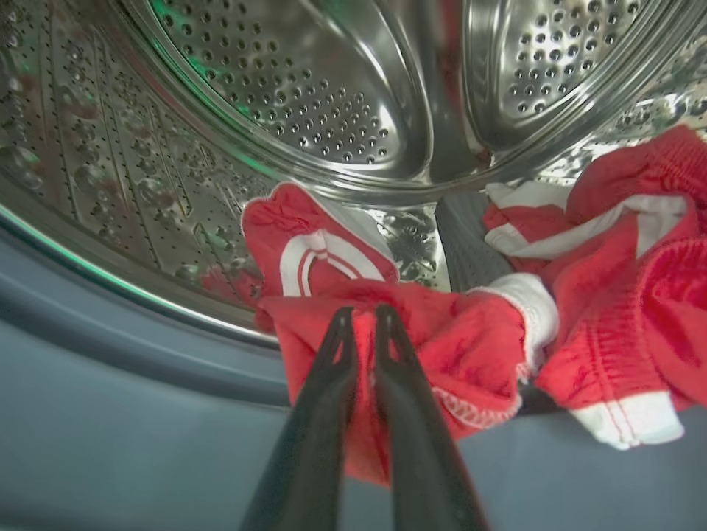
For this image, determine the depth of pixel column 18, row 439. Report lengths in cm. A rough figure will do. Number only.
10
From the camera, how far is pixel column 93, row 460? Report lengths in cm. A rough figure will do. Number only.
11
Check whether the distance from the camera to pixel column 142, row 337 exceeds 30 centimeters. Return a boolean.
False
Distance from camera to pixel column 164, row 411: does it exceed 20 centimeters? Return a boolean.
False
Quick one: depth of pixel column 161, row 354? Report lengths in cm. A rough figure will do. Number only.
15
